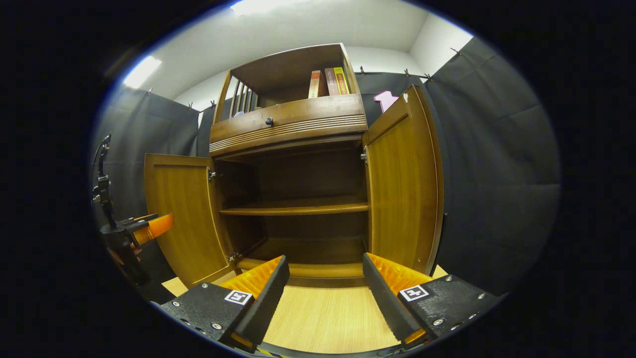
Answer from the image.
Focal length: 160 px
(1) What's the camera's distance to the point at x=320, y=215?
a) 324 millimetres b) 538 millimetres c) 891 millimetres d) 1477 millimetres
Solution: c)
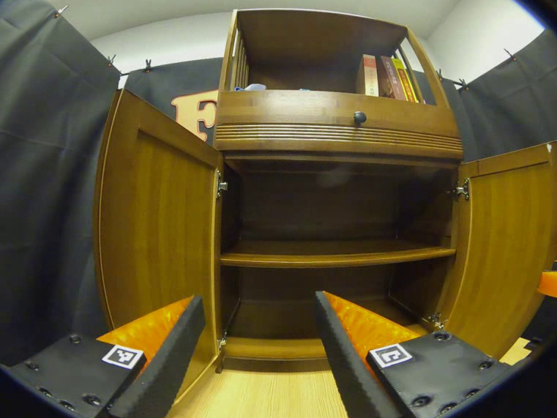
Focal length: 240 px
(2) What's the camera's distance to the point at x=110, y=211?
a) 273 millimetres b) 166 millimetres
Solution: b)
